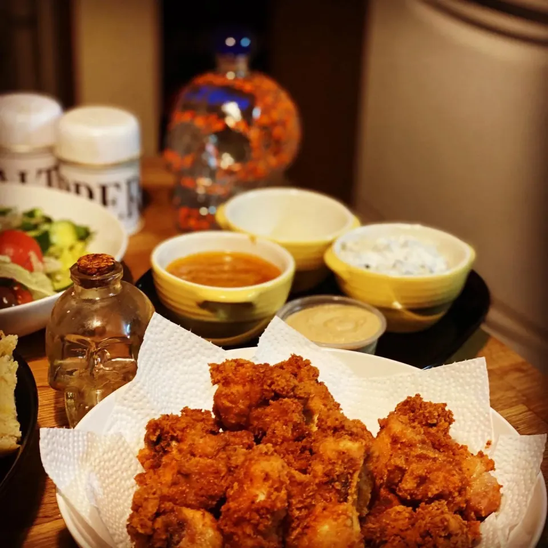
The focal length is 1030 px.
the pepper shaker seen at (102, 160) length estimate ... 0.12 meters.
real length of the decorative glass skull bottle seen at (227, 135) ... 0.18 meters.
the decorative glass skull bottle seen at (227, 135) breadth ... 0.12 meters.
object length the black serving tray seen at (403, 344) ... 0.25 meters.
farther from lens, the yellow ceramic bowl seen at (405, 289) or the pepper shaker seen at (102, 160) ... The pepper shaker.
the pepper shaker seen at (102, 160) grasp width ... 0.08 meters.
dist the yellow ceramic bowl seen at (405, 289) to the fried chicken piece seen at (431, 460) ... 0.18 meters.
